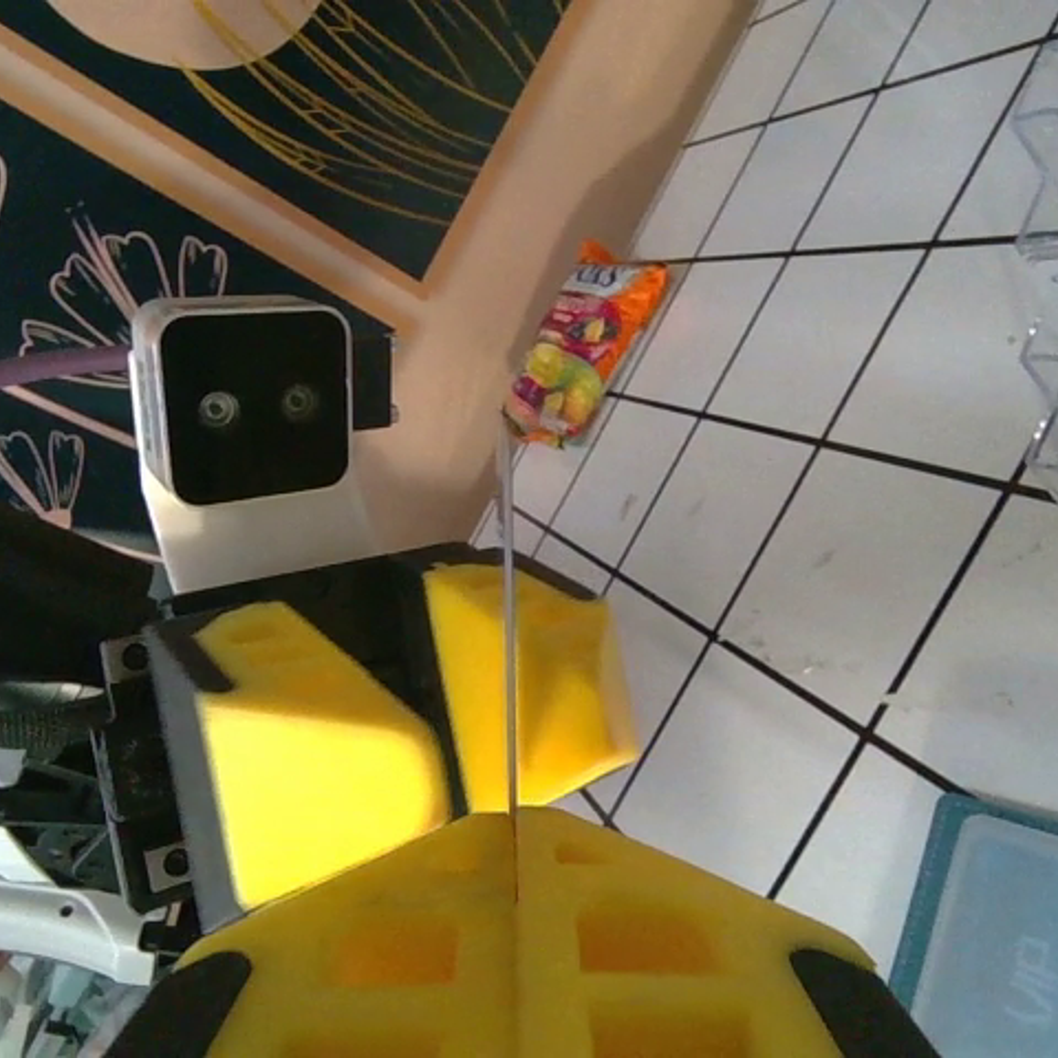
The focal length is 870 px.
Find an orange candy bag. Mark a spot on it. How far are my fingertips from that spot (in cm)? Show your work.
Where the fingertips would meet: at (512, 859), depth ≈ 9.3 cm
Orange candy bag: at (609, 298), depth ≈ 57.6 cm
Ahead = object depth - fingertip depth = 57.6 - 9.3 = 48.3 cm
Right of the fingertips ≈ 7.5 cm
Down from the fingertips ≈ -19.3 cm
Straight-line distance = √(ahead² + right² + down²) = √(48.3² + 7.5² + (-19.3)²) = 52.6 cm
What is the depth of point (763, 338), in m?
0.46
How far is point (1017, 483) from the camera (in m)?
0.30
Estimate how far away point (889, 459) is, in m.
0.35
